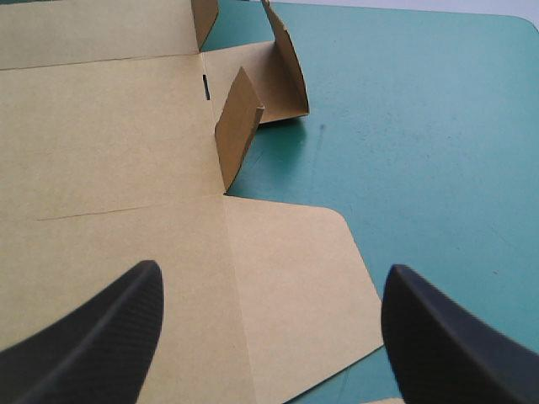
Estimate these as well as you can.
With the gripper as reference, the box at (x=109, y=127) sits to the left.
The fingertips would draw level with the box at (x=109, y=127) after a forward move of 32.4 centimeters.
